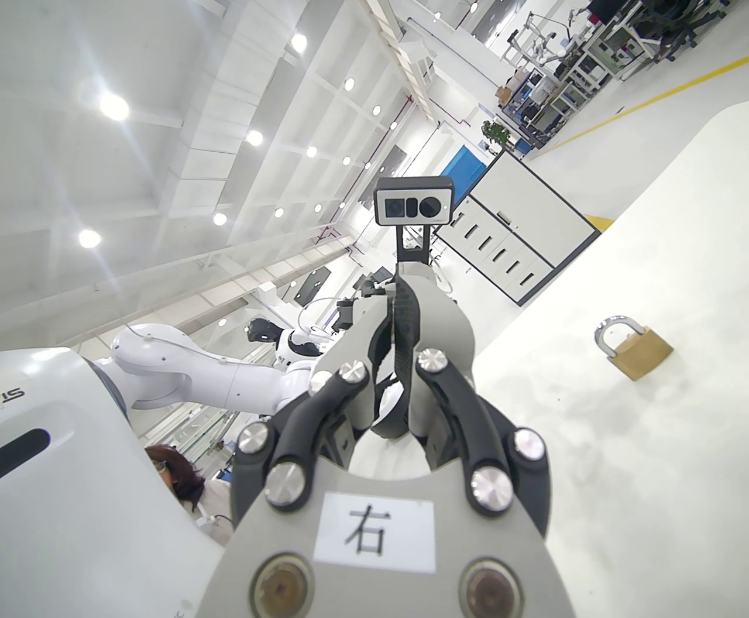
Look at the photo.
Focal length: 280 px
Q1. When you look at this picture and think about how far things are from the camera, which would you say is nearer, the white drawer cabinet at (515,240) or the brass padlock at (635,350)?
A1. the brass padlock

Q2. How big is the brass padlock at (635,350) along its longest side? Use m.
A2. approximately 0.061 m

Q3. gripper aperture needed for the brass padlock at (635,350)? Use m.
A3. approximately 0.043 m

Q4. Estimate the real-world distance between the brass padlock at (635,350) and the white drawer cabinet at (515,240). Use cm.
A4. approximately 193.4 cm

